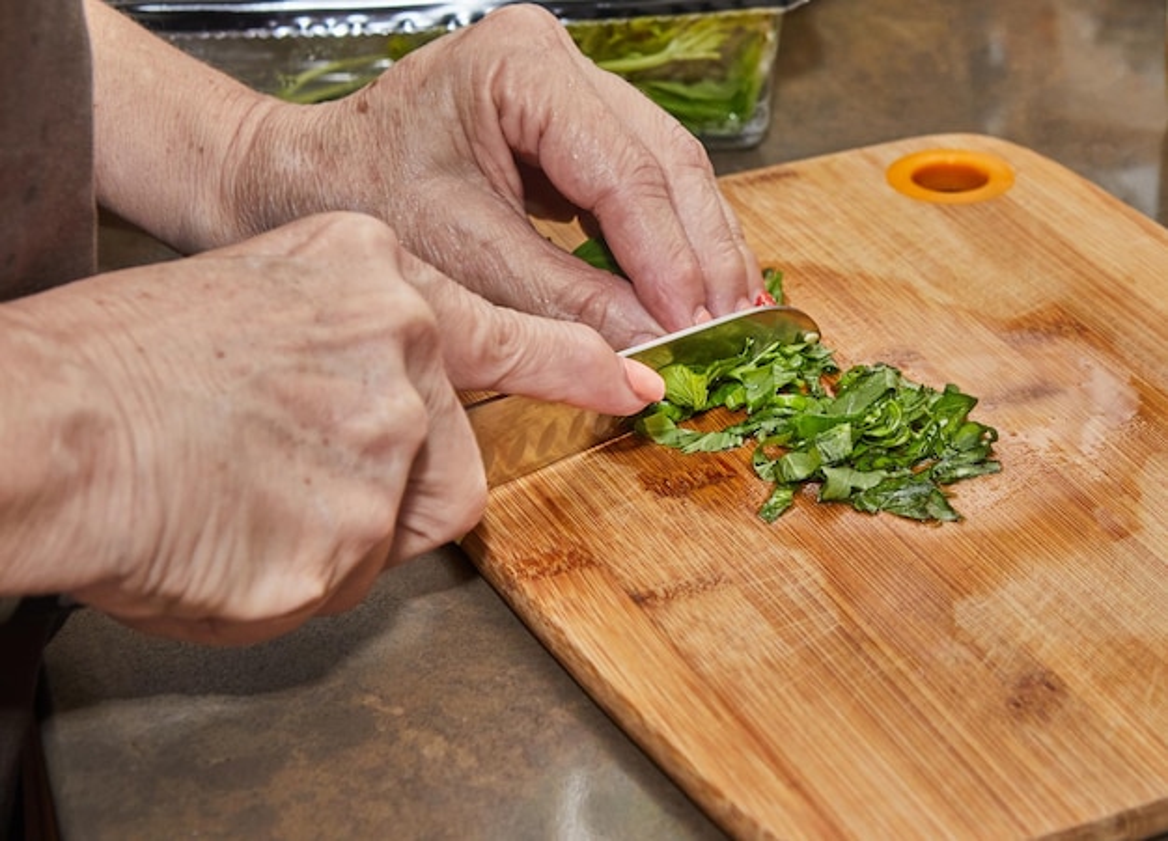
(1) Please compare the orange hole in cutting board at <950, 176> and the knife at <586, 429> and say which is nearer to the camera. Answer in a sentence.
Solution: Comparing the orange hole in cutting board at <950, 176> and the knife at <586, 429>, the smaller distance from the camera belongs to the knife.
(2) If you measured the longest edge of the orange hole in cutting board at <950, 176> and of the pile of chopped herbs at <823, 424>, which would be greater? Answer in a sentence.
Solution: Judging true size, the larger of the orange hole in cutting board at <950, 176> and the pile of chopped herbs at <823, 424> is the pile of chopped herbs.
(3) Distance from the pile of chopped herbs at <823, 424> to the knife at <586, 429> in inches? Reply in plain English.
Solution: Straight-line distance, the knife at <586, 429> to the pile of chopped herbs at <823, 424>: 2.7 inches.
